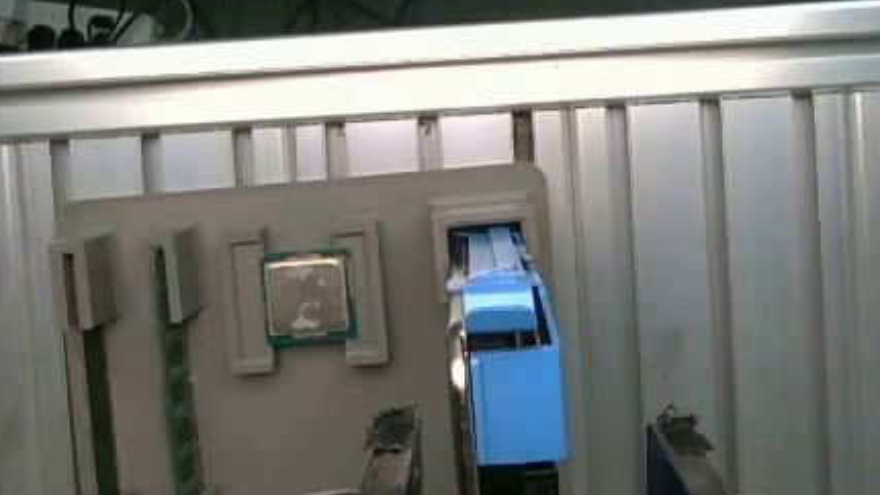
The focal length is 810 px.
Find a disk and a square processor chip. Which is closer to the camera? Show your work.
Disk: pixel (514, 373), depth ≈ 18.5 cm
Square processor chip: pixel (308, 297), depth ≈ 32.5 cm
Comparison: 18.5 < 32.5
Closer: disk
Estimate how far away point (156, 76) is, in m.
0.344
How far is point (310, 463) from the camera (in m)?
0.339
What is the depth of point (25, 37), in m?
1.174
